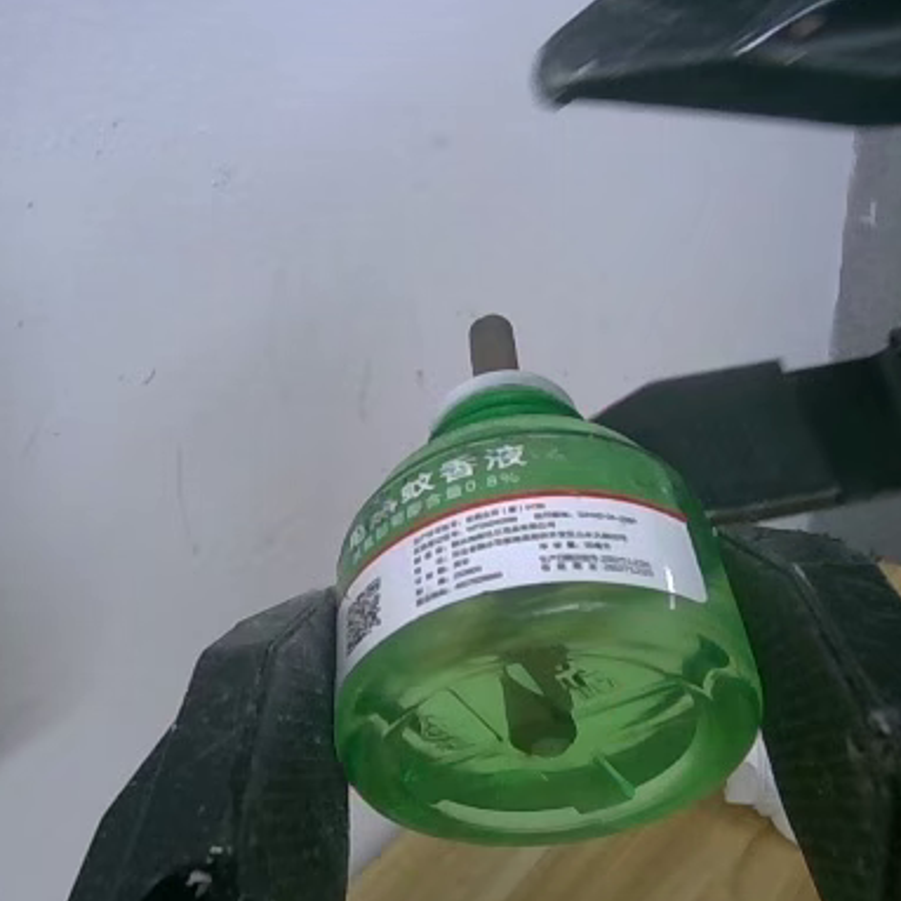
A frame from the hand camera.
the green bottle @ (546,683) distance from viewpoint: 8.3 cm
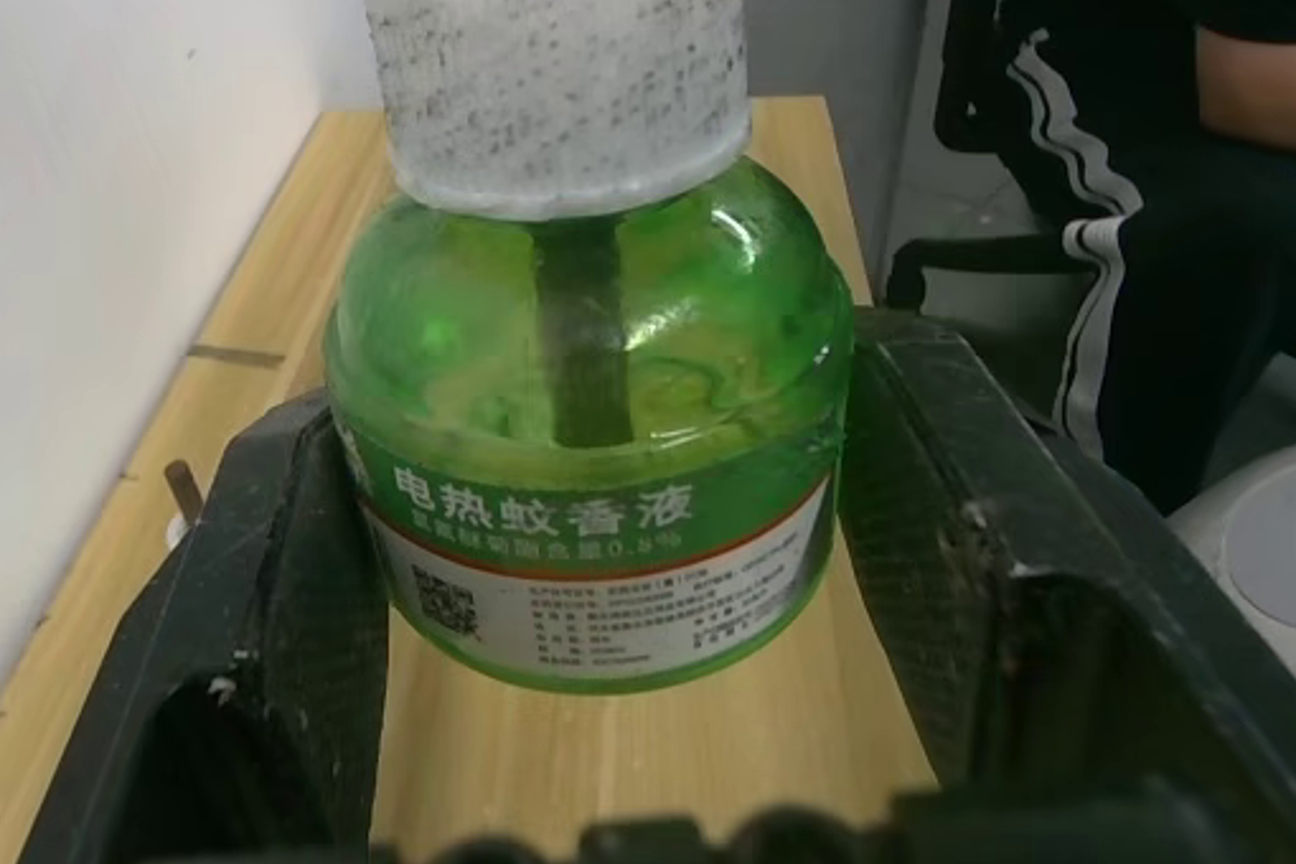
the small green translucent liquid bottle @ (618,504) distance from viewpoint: 6.8 cm
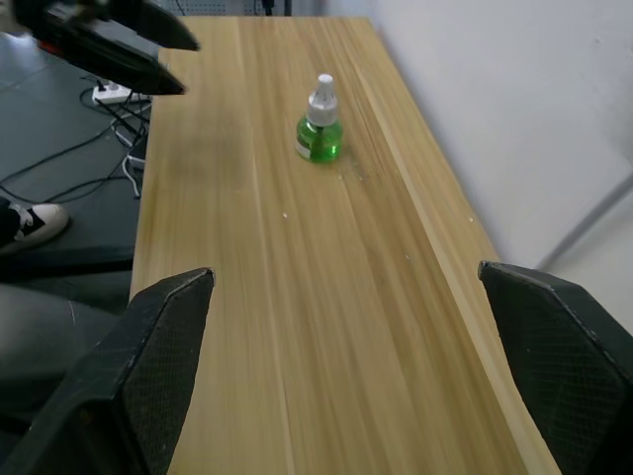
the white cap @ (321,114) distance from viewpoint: 36.3 cm
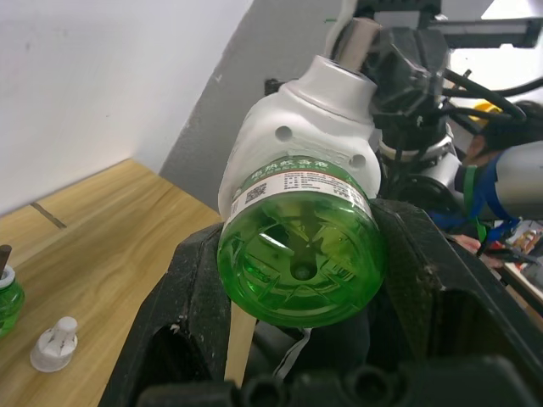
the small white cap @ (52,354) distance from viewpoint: 23.1 cm
